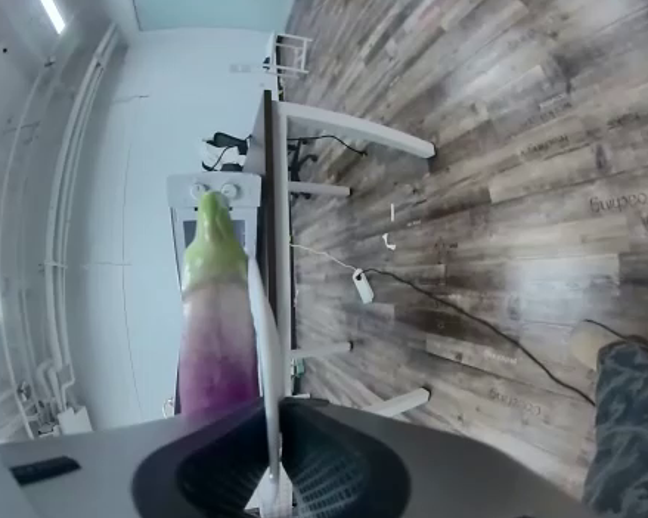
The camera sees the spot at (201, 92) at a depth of 2.54 m.
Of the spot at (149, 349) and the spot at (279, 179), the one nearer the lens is the spot at (279, 179).
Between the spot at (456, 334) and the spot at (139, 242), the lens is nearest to the spot at (456, 334).
